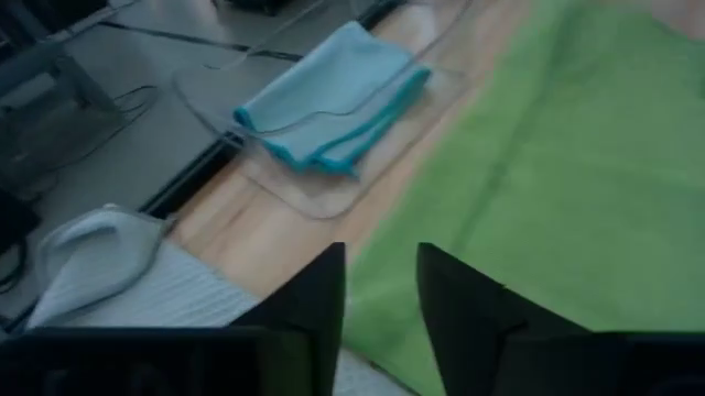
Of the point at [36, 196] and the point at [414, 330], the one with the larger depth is the point at [36, 196].
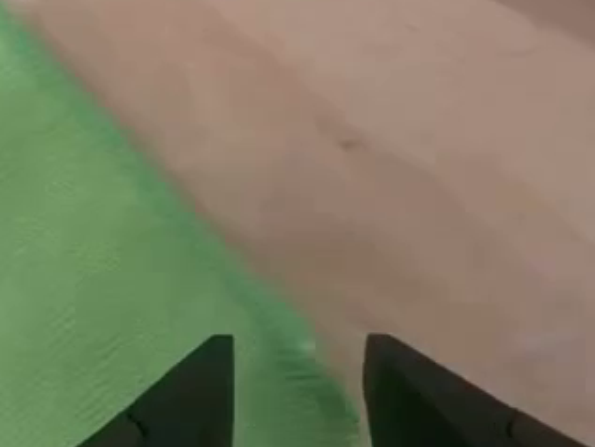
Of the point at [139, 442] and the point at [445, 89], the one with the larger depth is the point at [445, 89].
